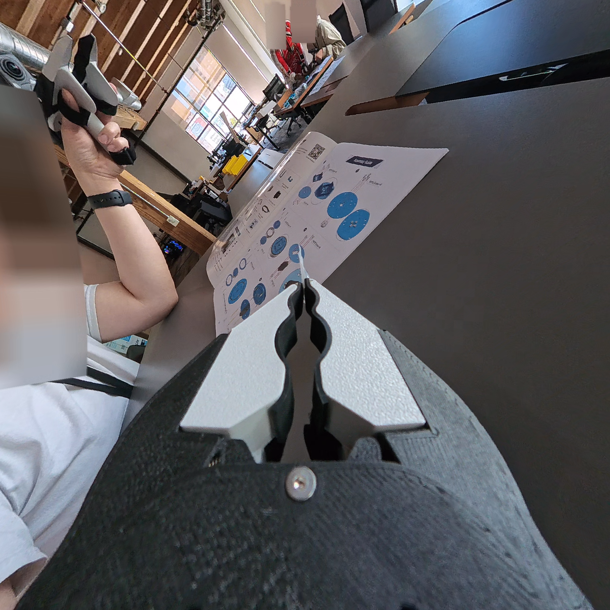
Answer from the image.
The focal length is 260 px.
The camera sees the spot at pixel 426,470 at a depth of 5.6 cm.
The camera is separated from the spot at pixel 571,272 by 10.6 cm.
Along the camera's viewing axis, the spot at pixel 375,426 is 6.4 cm out.
